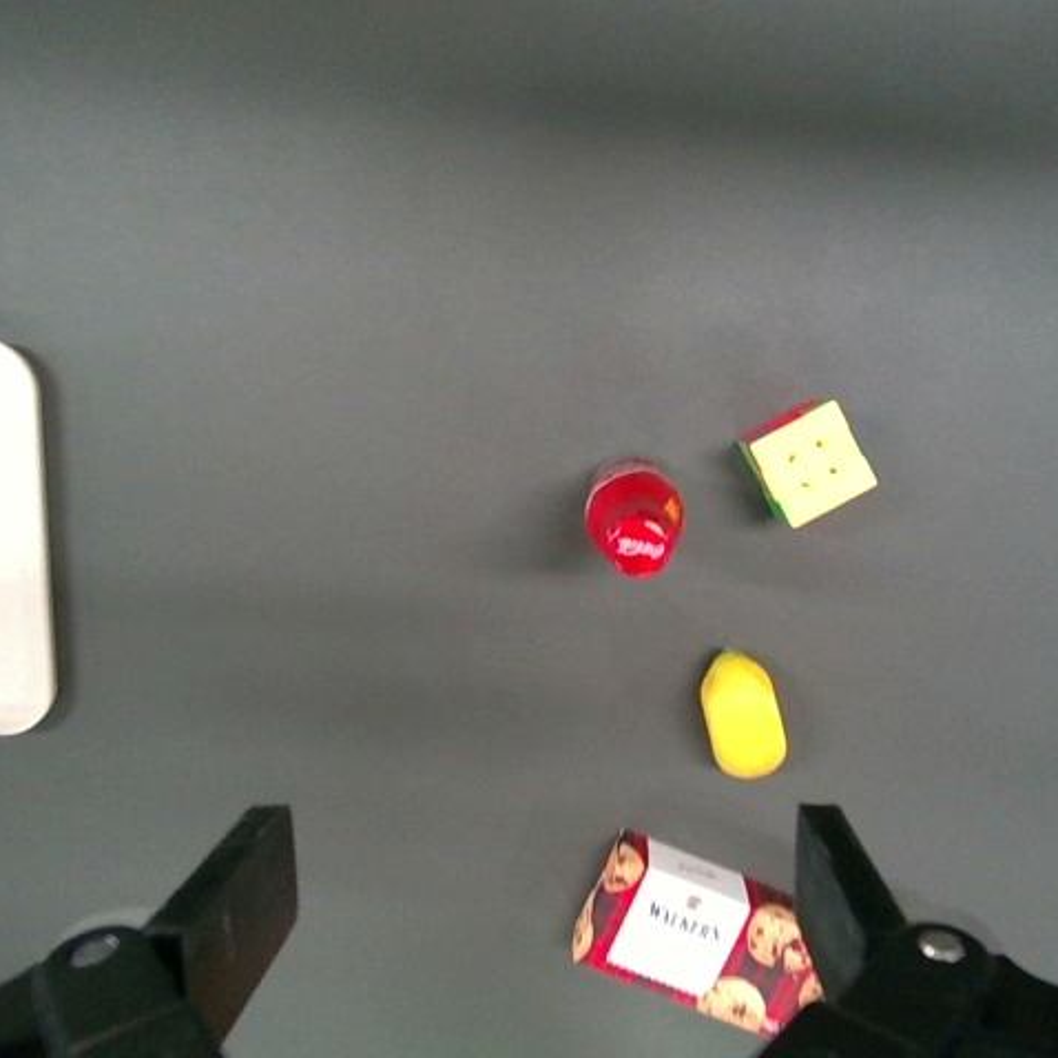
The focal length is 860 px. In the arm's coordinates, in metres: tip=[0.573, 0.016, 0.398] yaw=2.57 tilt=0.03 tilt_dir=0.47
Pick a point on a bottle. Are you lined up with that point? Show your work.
Bottle: at (631, 519)
Where the gripper would land: (586, 517)
Offset right in the image ~ 0.026 m
Offset up in the image ~ 0.013 m
Image right, in the arm's axes = (cos(yaw), sin(yaw)) = (cos(2.57), sin(2.57)) = (-0.841, 0.541)
Image up, in the arm's axes = (-sin(yaw), cos(yaw)) = (-0.541, -0.841)
Move = offset right * image right + offset up * image up = 0.026 * (-0.841, 0.541) + 0.013 * (-0.541, -0.841) = (-0.029, 0.003) m
New position = tip + move = (0.573, 0.016) + (-0.029, 0.003) = (0.544, 0.019) m
Distance to move = sqrt((-0.029)**2 + 0.003**2) = 0.029 m
Lined up (within 0.02 m)? 0.029 >= 0.02, so no
